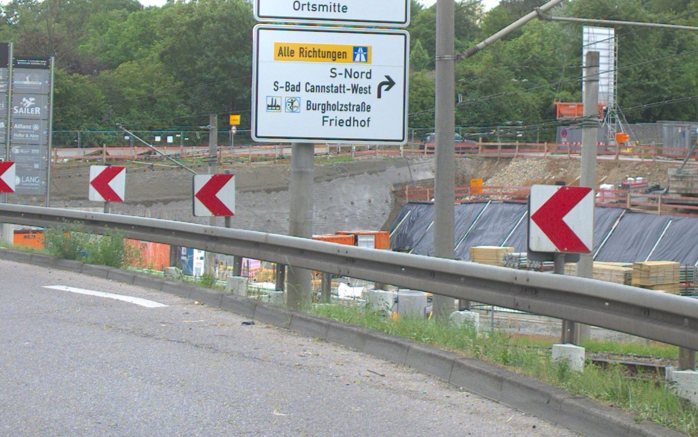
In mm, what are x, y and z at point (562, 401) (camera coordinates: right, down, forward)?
(1259, 1070, 10057)

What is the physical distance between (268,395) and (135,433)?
1663mm

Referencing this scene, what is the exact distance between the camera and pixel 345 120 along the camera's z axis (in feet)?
61.0

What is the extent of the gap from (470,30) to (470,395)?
26.2 feet

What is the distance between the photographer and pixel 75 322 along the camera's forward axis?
16.6 meters

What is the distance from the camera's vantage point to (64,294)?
19198 mm

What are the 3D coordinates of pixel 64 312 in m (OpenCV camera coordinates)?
(-2.94, 0.96, 17.51)

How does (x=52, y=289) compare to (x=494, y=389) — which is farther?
(x=52, y=289)

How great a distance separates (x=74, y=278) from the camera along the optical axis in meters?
21.5

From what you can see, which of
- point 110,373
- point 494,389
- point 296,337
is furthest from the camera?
point 296,337

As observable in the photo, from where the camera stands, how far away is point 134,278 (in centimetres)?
2062

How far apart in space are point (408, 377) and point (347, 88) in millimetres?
6821

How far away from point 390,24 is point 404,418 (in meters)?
9.12

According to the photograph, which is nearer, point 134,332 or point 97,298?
point 134,332

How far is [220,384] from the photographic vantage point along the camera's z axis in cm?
1197

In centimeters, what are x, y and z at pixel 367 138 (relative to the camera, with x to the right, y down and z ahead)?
(20, -88, 1865)

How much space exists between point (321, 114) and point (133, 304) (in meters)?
2.89

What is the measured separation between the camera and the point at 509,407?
10.8m

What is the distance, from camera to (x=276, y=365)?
13.0 metres

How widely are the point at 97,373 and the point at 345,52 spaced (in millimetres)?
6993

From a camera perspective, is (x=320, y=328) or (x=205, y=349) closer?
(x=205, y=349)

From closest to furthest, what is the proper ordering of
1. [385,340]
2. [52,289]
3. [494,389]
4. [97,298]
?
[494,389] → [385,340] → [97,298] → [52,289]

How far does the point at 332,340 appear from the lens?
48.9 ft
